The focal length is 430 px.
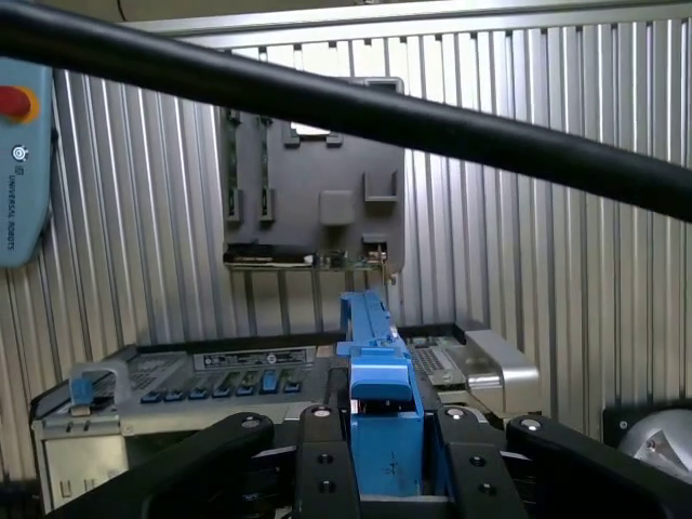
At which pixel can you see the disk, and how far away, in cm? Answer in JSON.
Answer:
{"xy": [378, 367], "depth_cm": 12.7}

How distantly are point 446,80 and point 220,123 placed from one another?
0.259 meters

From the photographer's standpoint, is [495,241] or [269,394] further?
[495,241]

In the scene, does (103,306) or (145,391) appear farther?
(103,306)

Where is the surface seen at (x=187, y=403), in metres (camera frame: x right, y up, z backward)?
(-0.132, -0.117, -0.354)

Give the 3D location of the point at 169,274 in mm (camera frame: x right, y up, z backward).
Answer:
(-207, -12, -498)

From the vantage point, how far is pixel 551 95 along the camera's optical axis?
1.596 feet

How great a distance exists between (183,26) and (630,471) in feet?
1.798

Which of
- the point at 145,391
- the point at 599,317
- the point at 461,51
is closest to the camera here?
the point at 145,391

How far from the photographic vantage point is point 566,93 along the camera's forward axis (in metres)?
0.488

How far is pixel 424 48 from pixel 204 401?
434 mm

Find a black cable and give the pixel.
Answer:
[324,103]

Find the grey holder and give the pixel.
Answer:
(313, 195)

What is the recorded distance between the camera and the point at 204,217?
1.618ft

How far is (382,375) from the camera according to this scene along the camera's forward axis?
124 mm

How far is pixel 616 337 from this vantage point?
20.35 inches

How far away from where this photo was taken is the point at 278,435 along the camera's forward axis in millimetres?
108

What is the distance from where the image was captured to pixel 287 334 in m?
0.496

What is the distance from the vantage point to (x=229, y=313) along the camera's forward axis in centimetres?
50.4

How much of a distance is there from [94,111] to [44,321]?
0.831 feet
